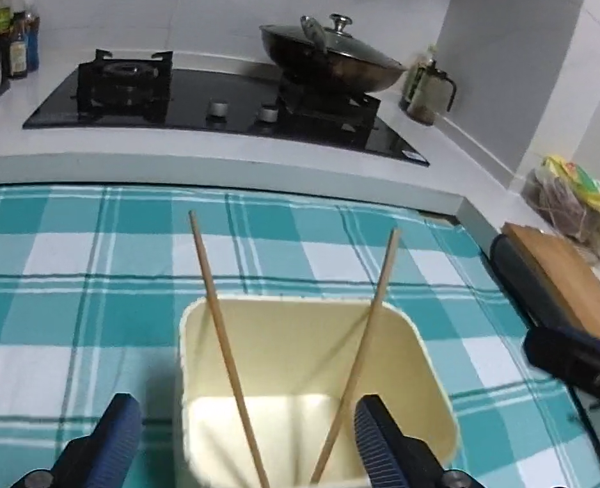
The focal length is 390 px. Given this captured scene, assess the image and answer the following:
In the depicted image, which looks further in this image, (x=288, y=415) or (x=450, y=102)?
(x=450, y=102)

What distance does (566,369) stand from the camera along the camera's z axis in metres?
0.129

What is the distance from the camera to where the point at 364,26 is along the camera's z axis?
40.47 inches

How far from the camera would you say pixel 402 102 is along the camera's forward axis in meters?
1.184

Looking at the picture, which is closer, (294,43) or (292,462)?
(292,462)

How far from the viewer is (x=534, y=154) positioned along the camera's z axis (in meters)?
0.817

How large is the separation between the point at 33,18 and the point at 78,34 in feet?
0.474

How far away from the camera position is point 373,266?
0.538m

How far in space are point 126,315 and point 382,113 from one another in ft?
2.930

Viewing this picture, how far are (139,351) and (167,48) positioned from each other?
2.938ft

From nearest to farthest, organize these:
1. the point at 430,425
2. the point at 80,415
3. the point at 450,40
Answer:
the point at 430,425 → the point at 80,415 → the point at 450,40

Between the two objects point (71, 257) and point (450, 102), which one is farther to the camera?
point (450, 102)

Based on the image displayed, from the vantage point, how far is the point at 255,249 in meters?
0.495

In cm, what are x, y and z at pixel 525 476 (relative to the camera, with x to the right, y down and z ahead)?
(25.9, 23.6, 32.5)

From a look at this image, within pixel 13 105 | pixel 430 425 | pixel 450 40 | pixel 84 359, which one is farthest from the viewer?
pixel 450 40

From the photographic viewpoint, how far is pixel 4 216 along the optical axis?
16.34 inches

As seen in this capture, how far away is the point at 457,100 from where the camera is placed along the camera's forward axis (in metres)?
1.038

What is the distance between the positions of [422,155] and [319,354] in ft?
2.159

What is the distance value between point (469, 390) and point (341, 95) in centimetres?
64.4

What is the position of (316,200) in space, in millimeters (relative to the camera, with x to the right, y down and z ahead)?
(28, -70, 627)

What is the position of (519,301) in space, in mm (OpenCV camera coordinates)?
(361, 80, 569)

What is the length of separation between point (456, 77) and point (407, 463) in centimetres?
118.2

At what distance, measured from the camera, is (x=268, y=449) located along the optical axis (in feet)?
0.947
